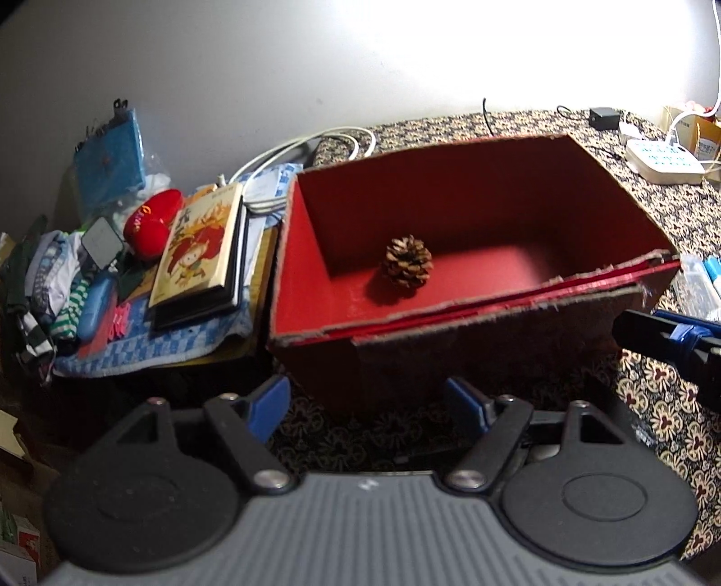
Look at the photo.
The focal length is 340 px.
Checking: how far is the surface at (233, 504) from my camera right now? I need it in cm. Roughly 4.9 cm.
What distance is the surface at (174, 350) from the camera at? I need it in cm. Roughly 38.2 cm.
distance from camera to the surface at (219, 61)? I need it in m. Roughly 0.467 m.
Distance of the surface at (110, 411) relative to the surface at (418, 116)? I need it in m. Roughly 1.142 m.
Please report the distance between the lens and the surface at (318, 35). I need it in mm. Roughly 455 mm.
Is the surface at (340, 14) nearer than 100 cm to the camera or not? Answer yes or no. Yes.
